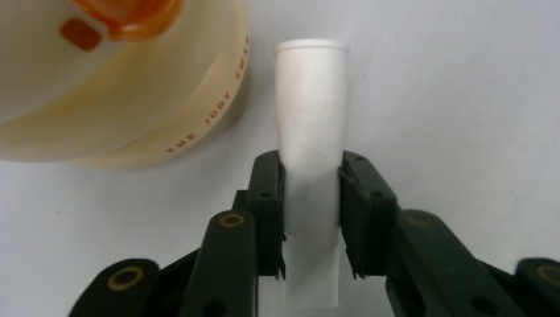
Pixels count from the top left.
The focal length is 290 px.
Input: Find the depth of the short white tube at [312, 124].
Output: approx. 8.2 cm
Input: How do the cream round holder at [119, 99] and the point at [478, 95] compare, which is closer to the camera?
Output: the cream round holder at [119, 99]
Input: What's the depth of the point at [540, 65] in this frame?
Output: approx. 12.3 cm
